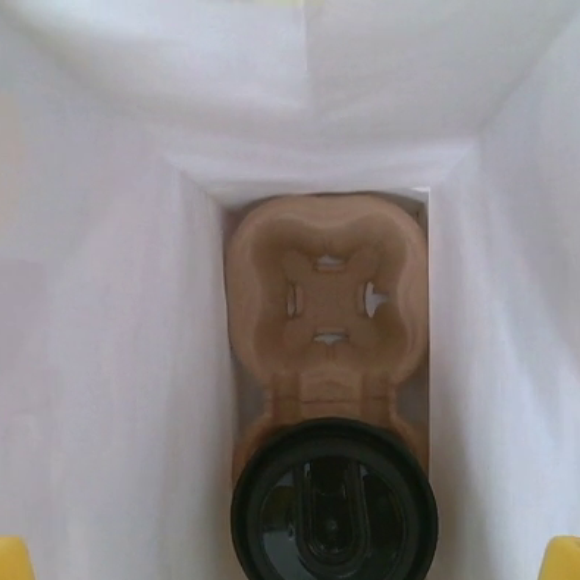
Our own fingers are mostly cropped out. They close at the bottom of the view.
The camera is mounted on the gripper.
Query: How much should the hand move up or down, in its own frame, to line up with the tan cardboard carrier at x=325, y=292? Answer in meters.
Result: 0.046 meters down
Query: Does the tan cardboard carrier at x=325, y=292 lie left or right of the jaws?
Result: Right
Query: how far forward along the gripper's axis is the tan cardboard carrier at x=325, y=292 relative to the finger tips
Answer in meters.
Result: About 0.248 meters
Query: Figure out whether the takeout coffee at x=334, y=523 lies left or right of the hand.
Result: Right
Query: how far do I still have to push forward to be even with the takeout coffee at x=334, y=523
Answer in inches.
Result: About 4.7 inches
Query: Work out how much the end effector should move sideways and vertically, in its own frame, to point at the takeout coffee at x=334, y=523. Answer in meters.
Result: 0.021 meters right, then 0.102 meters down
